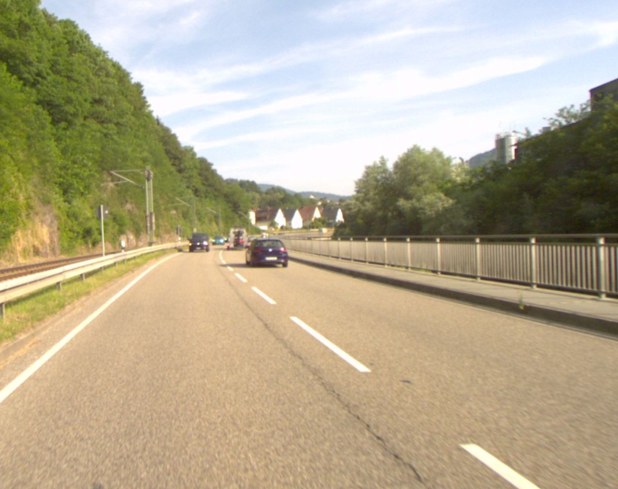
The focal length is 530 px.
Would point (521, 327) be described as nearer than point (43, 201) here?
Yes

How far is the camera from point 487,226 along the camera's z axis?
58.4 m

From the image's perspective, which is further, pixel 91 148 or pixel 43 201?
pixel 91 148

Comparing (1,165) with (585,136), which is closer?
(1,165)

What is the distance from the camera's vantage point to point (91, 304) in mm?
11989

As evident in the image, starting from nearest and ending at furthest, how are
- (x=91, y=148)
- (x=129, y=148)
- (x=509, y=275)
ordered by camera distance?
1. (x=509, y=275)
2. (x=91, y=148)
3. (x=129, y=148)

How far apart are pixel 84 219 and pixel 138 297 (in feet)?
123

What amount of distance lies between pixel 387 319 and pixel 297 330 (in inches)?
86.4

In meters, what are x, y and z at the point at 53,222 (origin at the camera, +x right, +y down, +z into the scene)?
(-20.52, -1.81, 38.73)

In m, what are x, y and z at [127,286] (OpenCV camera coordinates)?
(-5.98, 1.38, 16.38)

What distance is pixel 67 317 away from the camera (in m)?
9.45

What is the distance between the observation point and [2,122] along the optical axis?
1288 inches

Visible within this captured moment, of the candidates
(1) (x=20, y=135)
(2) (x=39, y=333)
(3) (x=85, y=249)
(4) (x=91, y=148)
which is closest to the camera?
(2) (x=39, y=333)

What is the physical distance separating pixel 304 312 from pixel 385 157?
69431mm

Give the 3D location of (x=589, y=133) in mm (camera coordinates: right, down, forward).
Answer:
(21184, -8840, 49510)

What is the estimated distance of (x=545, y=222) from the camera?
48391 mm

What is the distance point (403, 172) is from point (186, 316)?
7178 centimetres

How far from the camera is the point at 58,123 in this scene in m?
55.4

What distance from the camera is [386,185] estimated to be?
7611cm

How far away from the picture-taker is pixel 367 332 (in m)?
9.55

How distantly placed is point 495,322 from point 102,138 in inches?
2499

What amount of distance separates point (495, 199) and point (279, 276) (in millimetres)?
37878

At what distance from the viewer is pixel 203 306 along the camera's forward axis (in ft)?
39.4
